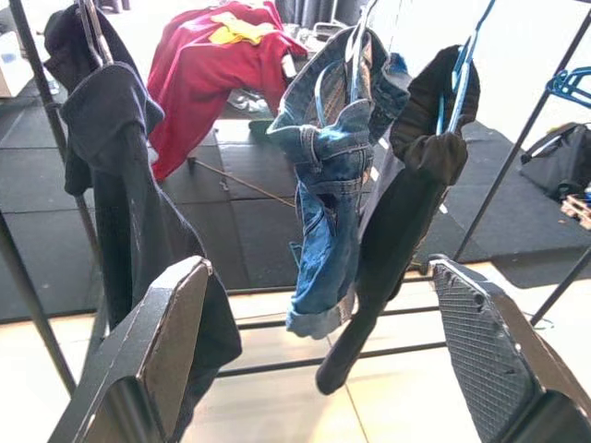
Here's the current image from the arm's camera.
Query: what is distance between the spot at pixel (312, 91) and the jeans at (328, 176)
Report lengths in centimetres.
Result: about 13.5 centimetres
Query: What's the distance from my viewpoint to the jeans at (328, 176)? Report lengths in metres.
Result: about 0.413 metres
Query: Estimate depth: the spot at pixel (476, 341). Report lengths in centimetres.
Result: about 8.8 centimetres
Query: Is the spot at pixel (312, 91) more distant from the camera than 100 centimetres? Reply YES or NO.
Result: NO
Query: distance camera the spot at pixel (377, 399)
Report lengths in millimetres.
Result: about 933 millimetres
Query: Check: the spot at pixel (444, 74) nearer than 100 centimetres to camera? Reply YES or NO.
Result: YES
